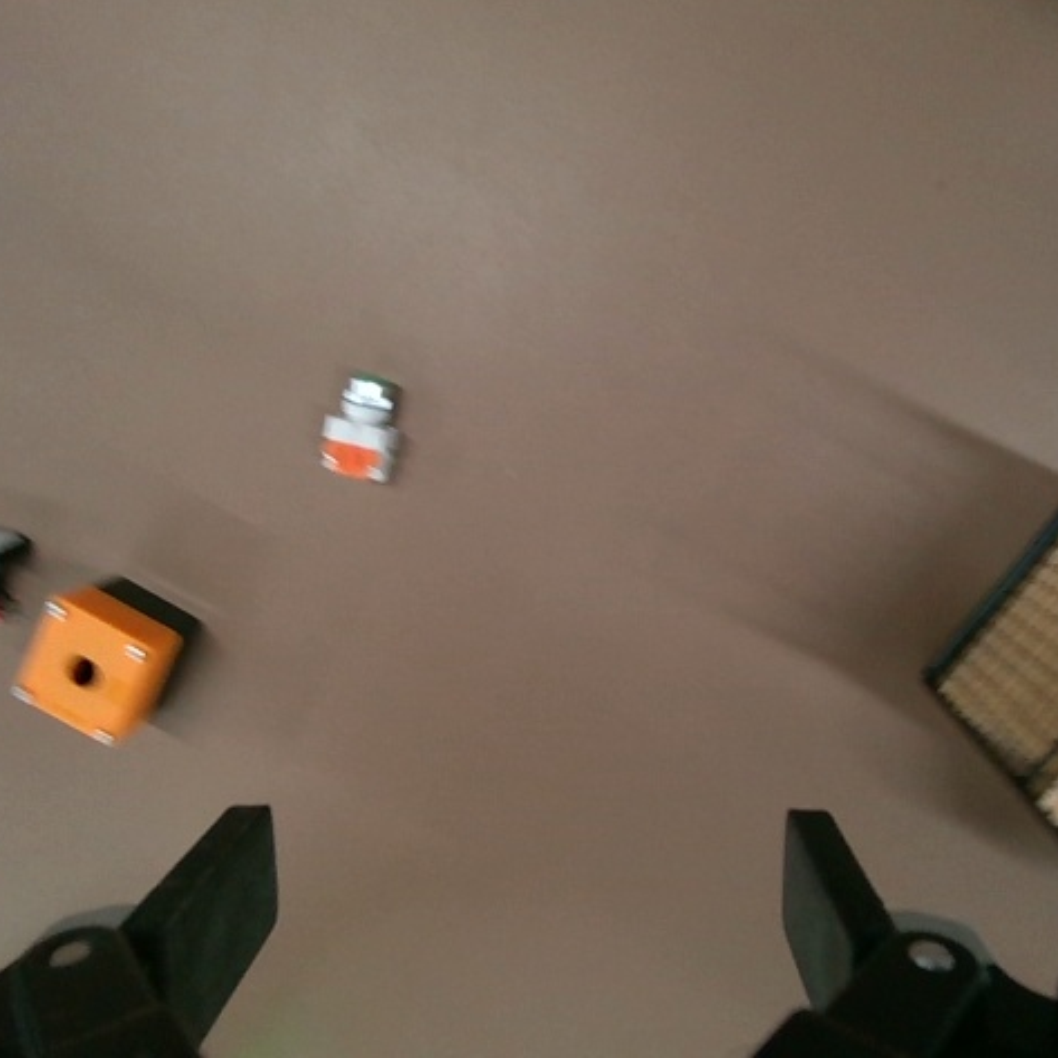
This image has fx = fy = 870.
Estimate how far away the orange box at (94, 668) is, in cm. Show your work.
Real span ≈ 9.9 cm
Edge pixels: (65, 723), (138, 587)
Span in pixels = √((138 - 65)² + (723 - 587)²) = 154 px
Distance from the camera = focal length · real span / span in pixels = 870 · 9.9 / 154 = 55.9 cm
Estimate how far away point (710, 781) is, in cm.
59.2
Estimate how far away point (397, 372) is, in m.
0.561
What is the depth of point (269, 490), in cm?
58.3
